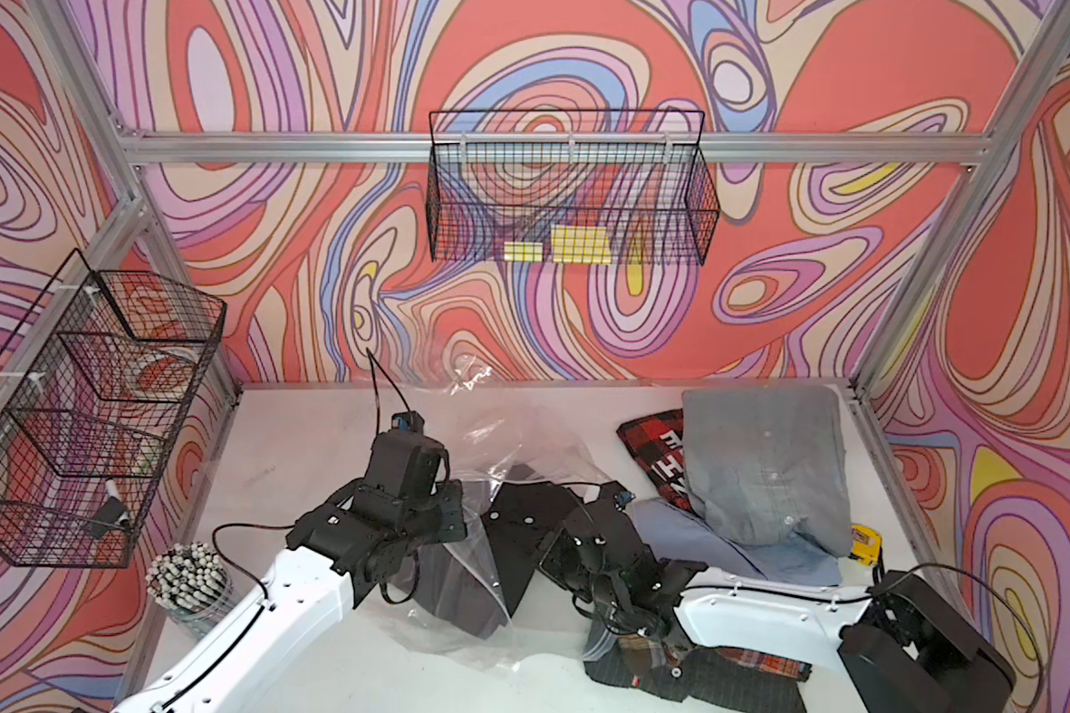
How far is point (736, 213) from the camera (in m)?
1.022
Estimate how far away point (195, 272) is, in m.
1.073
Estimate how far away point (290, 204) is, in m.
1.001
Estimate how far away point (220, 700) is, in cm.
43.6
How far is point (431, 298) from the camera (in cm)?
113.6
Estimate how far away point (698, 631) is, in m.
0.630
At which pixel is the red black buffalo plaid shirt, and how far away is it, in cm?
(657, 443), 108.8 cm
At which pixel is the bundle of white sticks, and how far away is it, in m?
(191, 576), 0.769 m
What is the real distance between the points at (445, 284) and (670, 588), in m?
0.675
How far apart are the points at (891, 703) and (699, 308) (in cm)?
81.4
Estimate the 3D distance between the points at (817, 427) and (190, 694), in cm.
93.8
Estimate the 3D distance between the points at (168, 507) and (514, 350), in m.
0.636
